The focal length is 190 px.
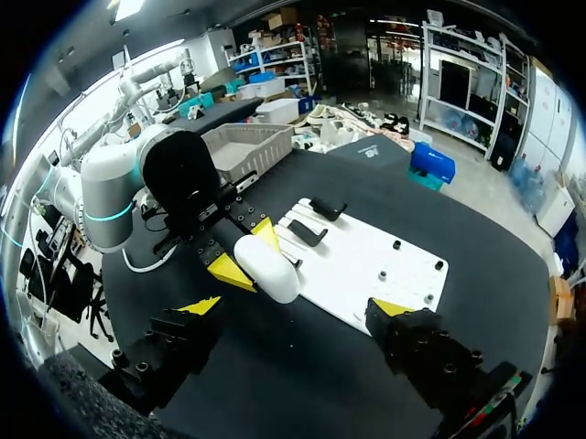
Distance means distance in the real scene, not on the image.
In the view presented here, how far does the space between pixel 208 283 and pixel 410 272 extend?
0.327 meters

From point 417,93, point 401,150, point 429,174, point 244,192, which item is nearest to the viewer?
point 244,192

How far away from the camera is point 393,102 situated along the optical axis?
9.841 feet

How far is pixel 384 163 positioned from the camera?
0.653 metres

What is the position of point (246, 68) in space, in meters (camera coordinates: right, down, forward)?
(-1.126, -3.636, 3.092)

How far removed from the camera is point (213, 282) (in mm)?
299

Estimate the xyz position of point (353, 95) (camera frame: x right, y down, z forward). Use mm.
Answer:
(1245, -2945, 3351)

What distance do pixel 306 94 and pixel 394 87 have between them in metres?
1.942

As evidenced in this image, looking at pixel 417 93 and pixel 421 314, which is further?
pixel 417 93

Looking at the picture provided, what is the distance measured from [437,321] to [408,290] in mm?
202

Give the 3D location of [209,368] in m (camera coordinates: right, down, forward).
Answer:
(-0.128, 0.202, 0.207)

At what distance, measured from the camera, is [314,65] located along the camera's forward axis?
251.3 centimetres

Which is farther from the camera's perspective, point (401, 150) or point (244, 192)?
point (401, 150)

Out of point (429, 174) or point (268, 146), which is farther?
point (429, 174)

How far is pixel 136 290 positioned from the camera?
305 millimetres

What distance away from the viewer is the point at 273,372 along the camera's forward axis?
0.656 ft

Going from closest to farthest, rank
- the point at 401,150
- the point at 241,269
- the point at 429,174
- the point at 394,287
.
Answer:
1. the point at 241,269
2. the point at 394,287
3. the point at 401,150
4. the point at 429,174

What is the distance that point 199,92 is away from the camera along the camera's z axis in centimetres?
102.9

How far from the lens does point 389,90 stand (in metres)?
2.974

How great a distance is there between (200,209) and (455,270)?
37.4 cm

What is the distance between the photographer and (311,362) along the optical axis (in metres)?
0.203

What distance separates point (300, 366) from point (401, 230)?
26.9 cm

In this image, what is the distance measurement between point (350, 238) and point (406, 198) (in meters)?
0.167
